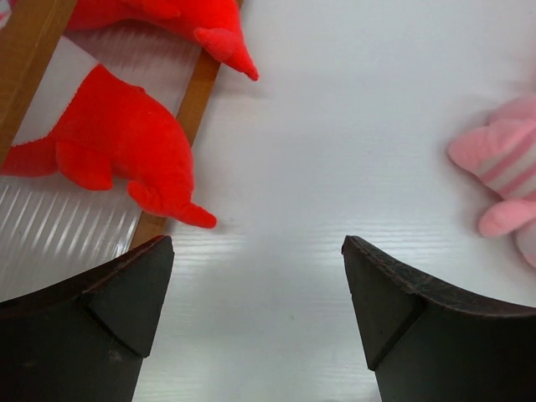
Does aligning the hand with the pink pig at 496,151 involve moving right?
Yes
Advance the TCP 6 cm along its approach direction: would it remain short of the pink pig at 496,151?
Yes
